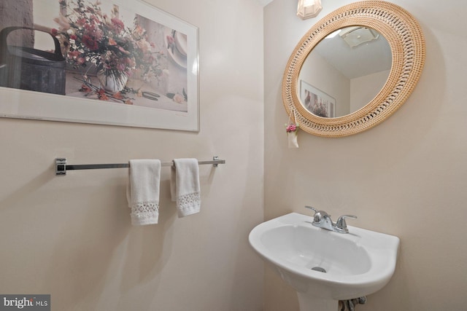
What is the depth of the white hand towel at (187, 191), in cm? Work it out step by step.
Edge pixels: (183, 158), (186, 216)
Physical span ≈ 28.6 cm
Span in the image = sqrt((186 - 183)^2 + (216 - 158)^2) = 58 px
Focal length ≈ 190 px
Depth = focal length * physical span / span in the image = 190 * 28.6 / 58 = 93.7 cm
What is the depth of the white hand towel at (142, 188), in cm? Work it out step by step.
Edge pixels: (145, 159), (142, 225)
Physical span ≈ 27.9 cm
Span in the image = sqrt((145 - 142)^2 + (225 - 159)^2) = 66 px
Depth = focal length * physical span / span in the image = 190 * 27.9 / 66 = 80.3 cm
